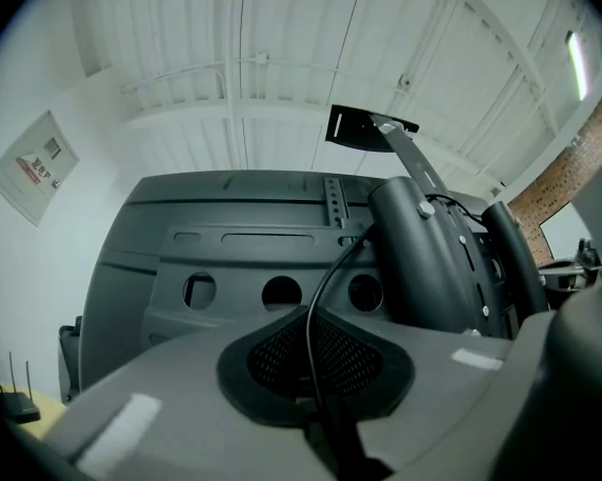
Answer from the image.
distance from camera to the stand column at (435, 255) ... 8.4cm
dist the spot at (295, 278) to the spot at (433, 313) ... 10.2cm
the spot at (375, 255) compared to the spot at (263, 326), nearer ... The spot at (263, 326)
